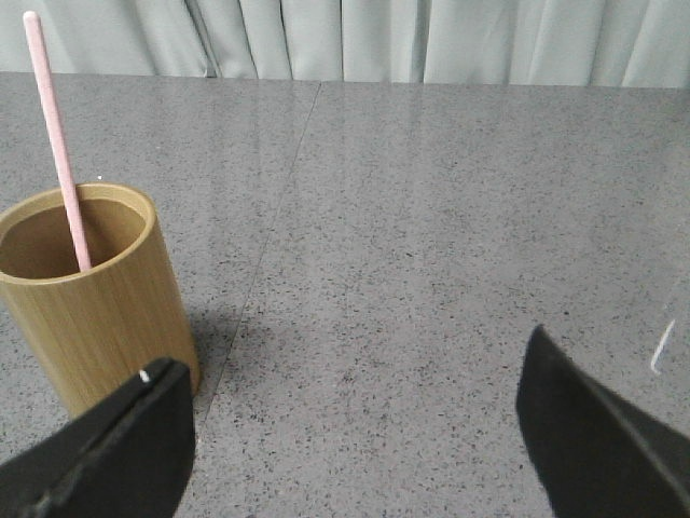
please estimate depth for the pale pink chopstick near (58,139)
Around 28.1 cm.
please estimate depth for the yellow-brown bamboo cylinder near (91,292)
Around 24.5 cm.
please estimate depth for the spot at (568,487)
Around 9.3 cm.
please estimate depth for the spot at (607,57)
Around 67.6 cm.
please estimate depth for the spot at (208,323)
Around 38.7 cm.
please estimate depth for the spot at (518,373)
Around 34.8 cm.
